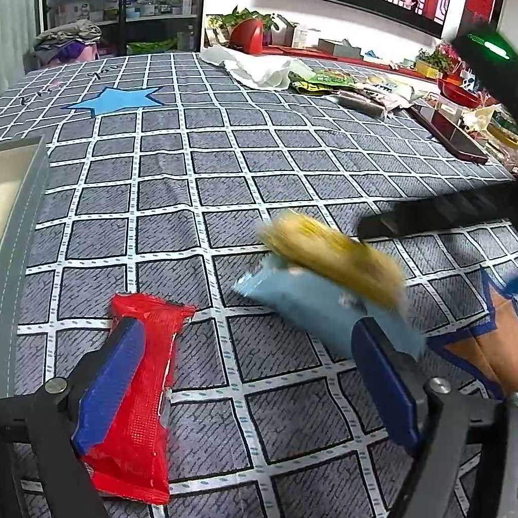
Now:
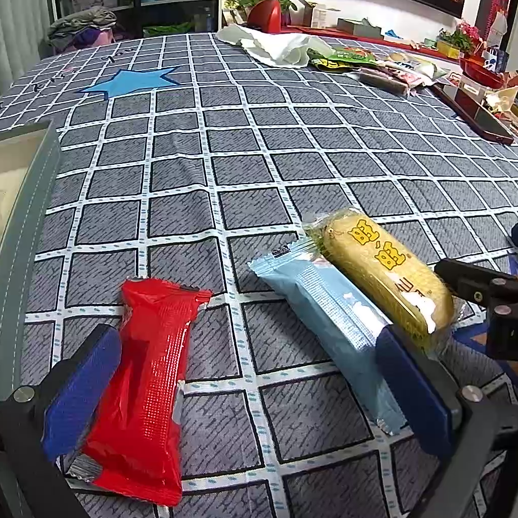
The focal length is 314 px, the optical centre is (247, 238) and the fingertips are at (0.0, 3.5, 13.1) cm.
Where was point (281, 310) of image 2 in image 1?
[264, 323]
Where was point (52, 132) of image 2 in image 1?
[42, 147]
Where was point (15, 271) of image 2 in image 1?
[8, 283]
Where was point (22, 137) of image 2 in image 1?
[13, 151]
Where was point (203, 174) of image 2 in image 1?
[188, 194]
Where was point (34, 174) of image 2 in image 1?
[26, 188]
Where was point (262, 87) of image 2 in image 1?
[244, 109]
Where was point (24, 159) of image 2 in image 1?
[15, 173]
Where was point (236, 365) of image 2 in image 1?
[222, 375]
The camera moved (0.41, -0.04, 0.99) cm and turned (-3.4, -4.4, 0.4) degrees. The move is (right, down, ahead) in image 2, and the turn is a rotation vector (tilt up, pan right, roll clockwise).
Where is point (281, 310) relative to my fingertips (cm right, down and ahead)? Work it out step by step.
Match in image 1: (264, 323)
Lens distortion: small
Without the rotation = (264, 323) rotated by (3.4, 4.4, -0.4) degrees = (288, 304)
Disparity in x = 288 - 281 = 7 px, too small to triangulate
Depth ≈ 13.6 cm
Right of the camera = (x - centre x) * depth / focal length = (281 - 247) * 13.6 / 314 = 1.5 cm
Down from the camera = (y - centre y) * depth / focal length = (310 - 238) * 13.6 / 314 = 3.1 cm
From the fingertips = (right, down, depth) - fingertips = (1.5, 3.1, 13.6) - (0.0, 3.5, 13.1) = (1.5, -0.4, 0.5) cm
If I closed now, would that point be between the fingertips? maybe
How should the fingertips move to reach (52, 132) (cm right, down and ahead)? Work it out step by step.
Match in image 1: (42, 147)
Lens distortion: too large to triangulate
Depth ≈ 18.3 cm
Right of the camera ≈ -14.0 cm
Down from the camera ≈ -7.7 cm
From the fingertips = (right, down, depth) - fingertips = (-14.0, -7.7, 18.3) - (0.0, 3.5, 13.1) = (-14.0, -11.2, 5.2) cm
If I closed now, would that point be between the fingertips? no
